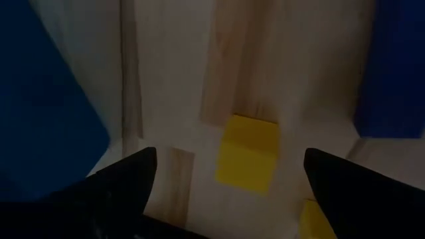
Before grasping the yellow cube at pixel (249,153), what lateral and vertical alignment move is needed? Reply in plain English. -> You point straight at the yellow cube at pixel (249,153) after moving 0.008 m to the right and 0.004 m up.
